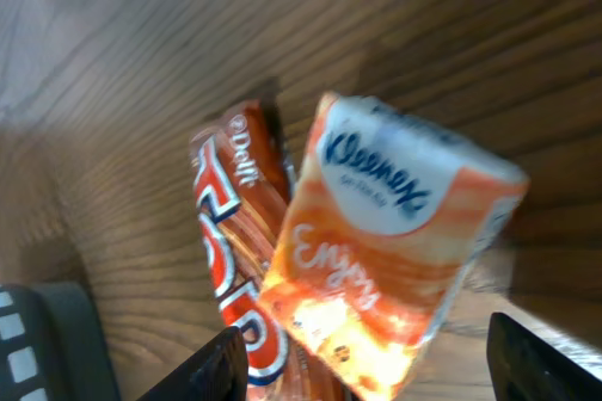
Which lies at a greater distance from the gripper's fingertips, the red-orange candy bar at pixel 235,258 or the orange Kleenex tissue pack at pixel 384,263? -> The red-orange candy bar.
Would the gripper's fingertips need to travel more than 10 centimetres in a straight line to reach the grey plastic basket at pixel 26,346? -> Yes.
